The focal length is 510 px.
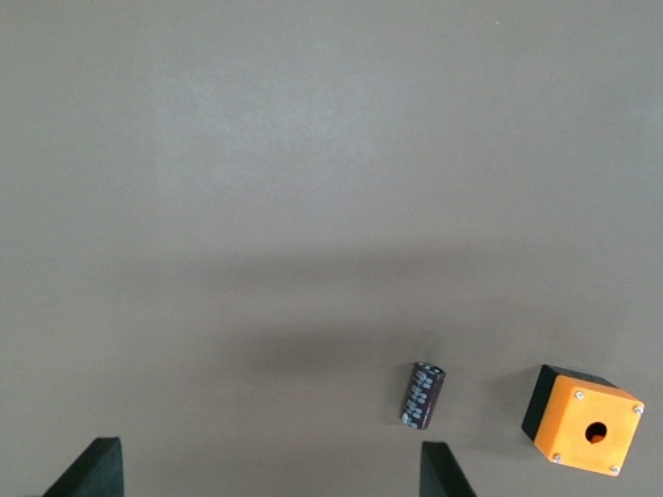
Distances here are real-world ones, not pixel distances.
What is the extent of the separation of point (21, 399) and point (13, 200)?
0.672ft

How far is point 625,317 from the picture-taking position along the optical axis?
1.748 ft

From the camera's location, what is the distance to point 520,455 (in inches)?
21.57

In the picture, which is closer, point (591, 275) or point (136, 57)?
point (136, 57)

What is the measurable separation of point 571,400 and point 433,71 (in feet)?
1.099

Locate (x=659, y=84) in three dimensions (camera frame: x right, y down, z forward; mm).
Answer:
(313, -156, 503)

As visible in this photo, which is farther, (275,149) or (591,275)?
(591,275)

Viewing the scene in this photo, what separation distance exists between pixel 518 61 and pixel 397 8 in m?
0.124

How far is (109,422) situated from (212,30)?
1.326 feet

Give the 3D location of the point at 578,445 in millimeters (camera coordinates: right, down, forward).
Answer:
(234, 187, 484)

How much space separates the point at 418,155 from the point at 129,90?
0.918 feet

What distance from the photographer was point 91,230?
0.487 meters

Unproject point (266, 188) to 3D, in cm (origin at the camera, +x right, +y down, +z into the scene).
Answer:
(-6.3, -5.7, 49.2)

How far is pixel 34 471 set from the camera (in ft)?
1.693

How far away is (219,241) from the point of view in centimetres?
49.6

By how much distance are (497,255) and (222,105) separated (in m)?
0.305

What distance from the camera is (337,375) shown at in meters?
0.522

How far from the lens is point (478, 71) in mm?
490

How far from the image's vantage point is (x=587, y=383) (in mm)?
499

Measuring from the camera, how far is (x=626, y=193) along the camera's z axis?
51.5cm
